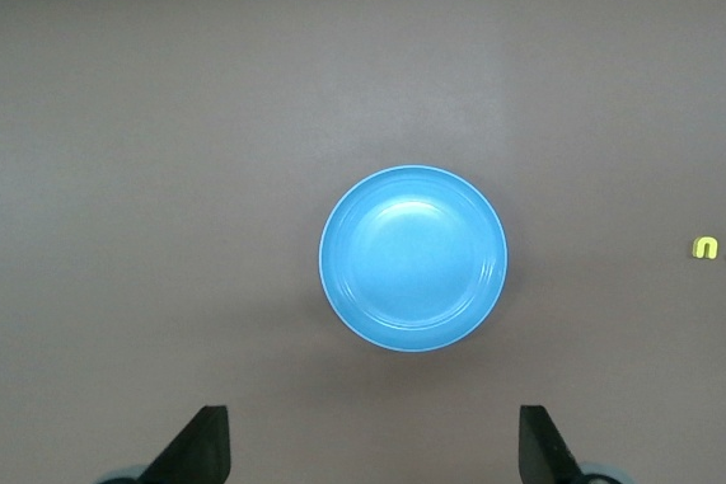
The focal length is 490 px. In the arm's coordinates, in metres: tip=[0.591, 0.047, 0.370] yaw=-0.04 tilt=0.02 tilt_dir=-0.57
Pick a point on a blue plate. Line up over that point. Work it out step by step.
Blue plate: pixel (412, 253)
Where the gripper would land: (391, 254)
Offset right in the picture ≈ 0.023 m
Offset up in the picture ≈ 0.001 m
Picture right, in the arm's axes = (cos(yaw), sin(yaw)) = (cos(-0.04), sin(-0.04)) = (0.999, -0.040)
Picture up, in the arm's axes = (-sin(yaw), cos(yaw)) = (0.040, 0.999)
Move = offset right · picture right + offset up · picture up = 0.023 · (0.999, -0.040) + 0.001 · (0.040, 0.999) = (0.023, 0.000) m
New position = tip + move = (0.591, 0.047) + (0.023, 0.000) = (0.614, 0.047) m
Length of the move = √(0.023² + 0.000²) = 0.023 m
Lined up before moving (within 0.02 m)? 0.023 ≥ 0.02, so no
